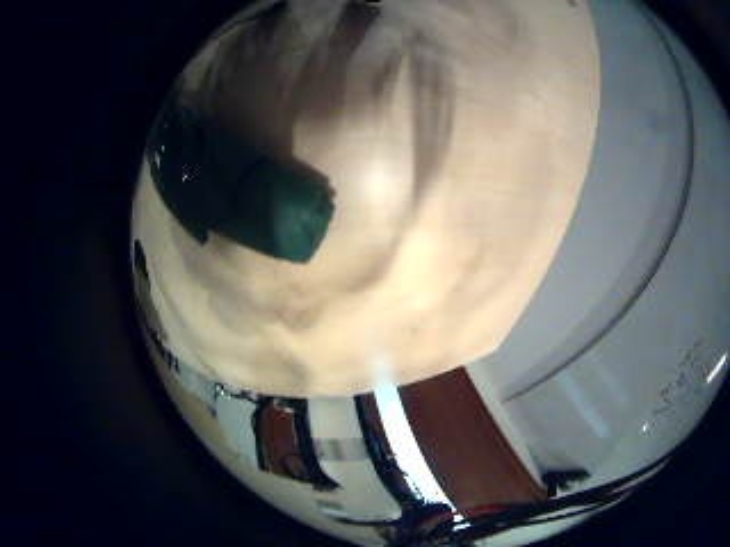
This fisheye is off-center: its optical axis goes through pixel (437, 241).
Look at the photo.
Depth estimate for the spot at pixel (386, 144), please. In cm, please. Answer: 6.6
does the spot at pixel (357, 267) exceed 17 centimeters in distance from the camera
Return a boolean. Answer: False
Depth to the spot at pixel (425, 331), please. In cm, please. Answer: 15.2
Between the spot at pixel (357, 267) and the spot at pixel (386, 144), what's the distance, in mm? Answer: 66
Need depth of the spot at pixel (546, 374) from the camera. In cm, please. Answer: 65.8
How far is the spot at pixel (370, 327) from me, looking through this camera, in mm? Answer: 120
